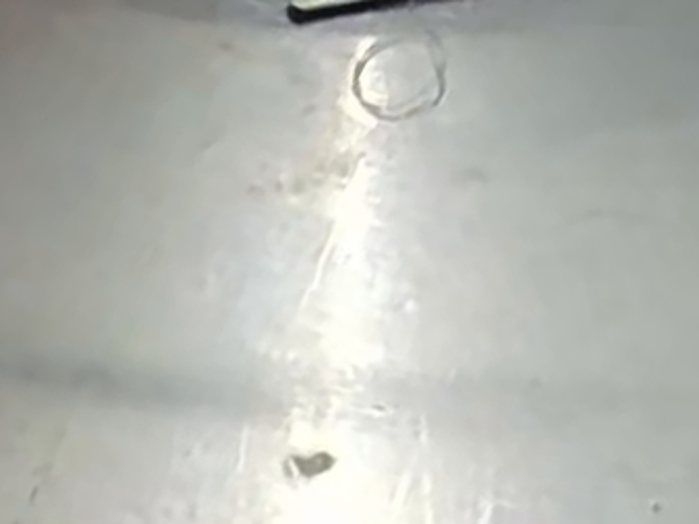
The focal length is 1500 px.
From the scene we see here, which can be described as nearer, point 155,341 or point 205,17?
point 155,341

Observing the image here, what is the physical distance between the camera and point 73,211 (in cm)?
37.7

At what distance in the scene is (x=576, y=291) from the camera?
14.64 inches

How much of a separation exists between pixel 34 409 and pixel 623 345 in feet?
0.453

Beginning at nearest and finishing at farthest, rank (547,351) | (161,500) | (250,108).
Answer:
(161,500), (547,351), (250,108)

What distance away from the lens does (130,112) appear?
1.314ft

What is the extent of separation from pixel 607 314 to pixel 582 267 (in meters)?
0.015

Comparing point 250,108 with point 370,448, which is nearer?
point 370,448

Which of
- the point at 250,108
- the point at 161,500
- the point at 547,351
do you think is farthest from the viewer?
the point at 250,108

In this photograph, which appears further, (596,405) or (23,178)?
(23,178)

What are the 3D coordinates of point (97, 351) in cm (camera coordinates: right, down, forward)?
(-5.8, 2.1, 34.6)

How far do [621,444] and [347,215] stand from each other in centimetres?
8.8

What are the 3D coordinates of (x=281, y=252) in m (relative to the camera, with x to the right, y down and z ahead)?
(-0.017, -0.002, 0.373)

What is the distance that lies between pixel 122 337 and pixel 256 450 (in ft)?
0.145

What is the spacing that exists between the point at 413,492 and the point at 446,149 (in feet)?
0.356

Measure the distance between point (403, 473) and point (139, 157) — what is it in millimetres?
115

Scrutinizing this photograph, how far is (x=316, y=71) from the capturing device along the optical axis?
0.416m

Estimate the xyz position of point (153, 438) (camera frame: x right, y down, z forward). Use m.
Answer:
(-0.043, 0.039, 0.331)

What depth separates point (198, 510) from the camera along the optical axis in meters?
0.320

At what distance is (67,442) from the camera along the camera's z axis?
0.327m

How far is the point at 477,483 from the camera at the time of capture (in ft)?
1.084

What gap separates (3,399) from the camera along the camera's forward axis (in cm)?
33.4

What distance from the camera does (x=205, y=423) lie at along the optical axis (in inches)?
13.23
